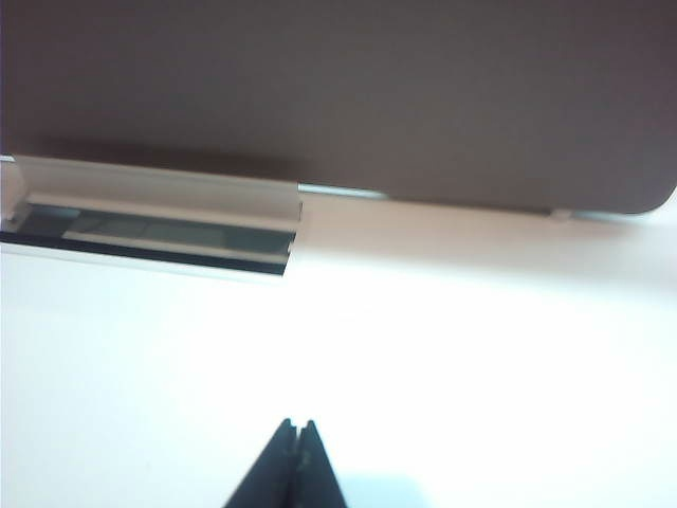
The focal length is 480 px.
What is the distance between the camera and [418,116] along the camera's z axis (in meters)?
0.495

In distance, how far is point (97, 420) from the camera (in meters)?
0.447

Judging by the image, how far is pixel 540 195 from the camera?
21.90 inches

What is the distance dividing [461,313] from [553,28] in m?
0.277

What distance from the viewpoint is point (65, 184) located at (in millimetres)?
630

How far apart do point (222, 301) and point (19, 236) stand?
0.293 metres

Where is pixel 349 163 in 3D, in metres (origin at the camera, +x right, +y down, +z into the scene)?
(0.006, -0.104, 0.560)

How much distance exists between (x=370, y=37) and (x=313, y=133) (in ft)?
0.419

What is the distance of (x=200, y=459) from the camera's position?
1.375 ft

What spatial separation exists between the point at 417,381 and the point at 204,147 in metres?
0.360

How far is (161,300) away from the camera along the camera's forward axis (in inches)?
21.02

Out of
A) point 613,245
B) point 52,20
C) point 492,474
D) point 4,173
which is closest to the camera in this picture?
point 492,474

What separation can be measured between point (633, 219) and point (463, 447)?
0.361m

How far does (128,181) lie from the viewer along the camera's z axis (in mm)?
606

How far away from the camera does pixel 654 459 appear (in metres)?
0.401

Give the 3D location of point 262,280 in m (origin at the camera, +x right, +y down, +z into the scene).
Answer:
(-0.093, 0.032, 0.544)

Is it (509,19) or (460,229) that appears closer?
(509,19)

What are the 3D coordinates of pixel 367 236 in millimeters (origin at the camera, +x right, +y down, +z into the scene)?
(28, -19, 583)

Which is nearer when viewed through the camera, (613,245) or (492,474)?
(492,474)

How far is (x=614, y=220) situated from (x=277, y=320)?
0.417 metres

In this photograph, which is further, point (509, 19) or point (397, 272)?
point (397, 272)

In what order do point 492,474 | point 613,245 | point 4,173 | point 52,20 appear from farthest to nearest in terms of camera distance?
point 4,173
point 613,245
point 52,20
point 492,474

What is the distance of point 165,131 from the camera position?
0.562 metres
